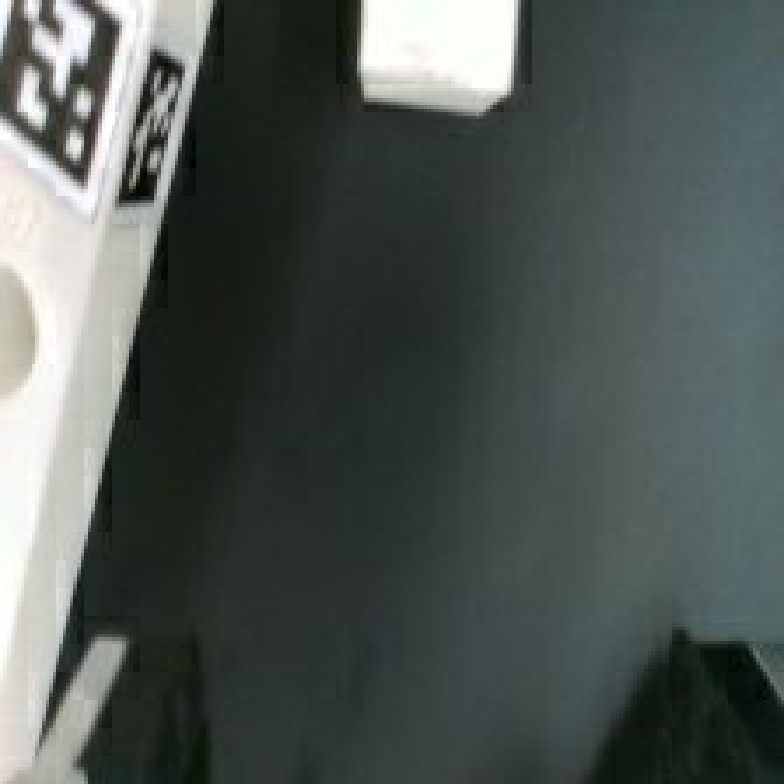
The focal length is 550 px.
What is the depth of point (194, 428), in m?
0.148
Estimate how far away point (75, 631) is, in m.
0.153
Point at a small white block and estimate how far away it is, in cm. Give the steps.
Location: (439, 47)
Edges: (358, 57), (516, 57)
Size in the image = 516 - 358 = 158 px
Physical size ≈ 3.2 cm
Distance from the camera = focal length · physical size / size in the image = 550 · 3.2 / 158 = 11.1 cm
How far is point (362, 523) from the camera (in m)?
0.153
